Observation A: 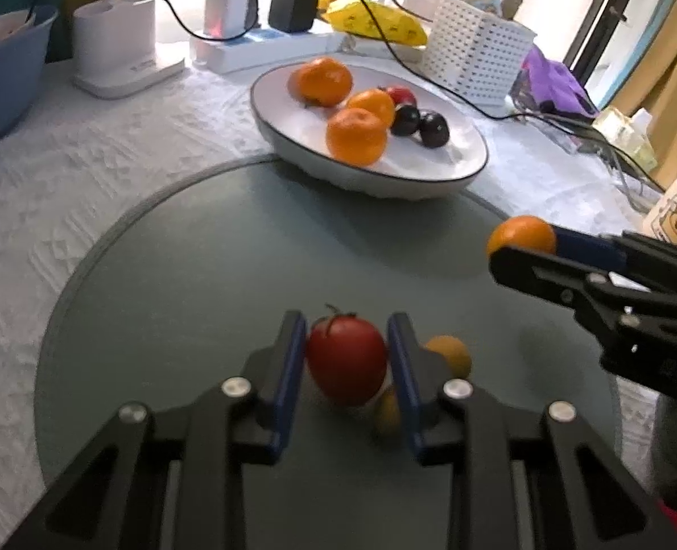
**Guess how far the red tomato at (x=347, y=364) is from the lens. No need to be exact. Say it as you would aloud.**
Eleven centimetres.

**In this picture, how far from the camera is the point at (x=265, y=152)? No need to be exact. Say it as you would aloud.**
Twenty-two centimetres.

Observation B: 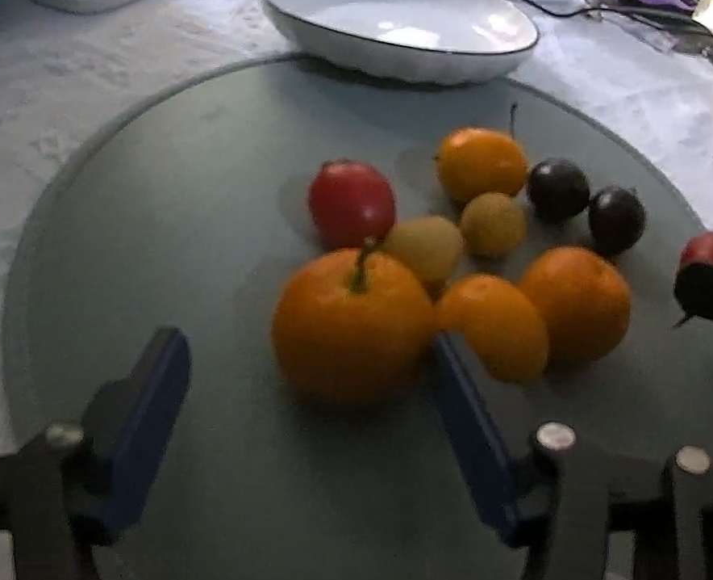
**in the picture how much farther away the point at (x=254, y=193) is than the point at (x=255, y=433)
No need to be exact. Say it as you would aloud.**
Five centimetres.

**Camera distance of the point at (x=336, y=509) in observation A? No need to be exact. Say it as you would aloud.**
Eleven centimetres.

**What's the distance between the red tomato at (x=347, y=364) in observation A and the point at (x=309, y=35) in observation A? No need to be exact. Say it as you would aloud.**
Thirty-six centimetres.

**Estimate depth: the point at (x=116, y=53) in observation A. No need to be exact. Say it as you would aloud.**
Twenty-two centimetres.

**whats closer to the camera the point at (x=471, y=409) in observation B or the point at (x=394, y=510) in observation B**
The point at (x=471, y=409) in observation B.

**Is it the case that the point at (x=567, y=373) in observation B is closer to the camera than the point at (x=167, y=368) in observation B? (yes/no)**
No.

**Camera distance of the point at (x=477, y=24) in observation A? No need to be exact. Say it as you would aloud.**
Twenty-eight centimetres.

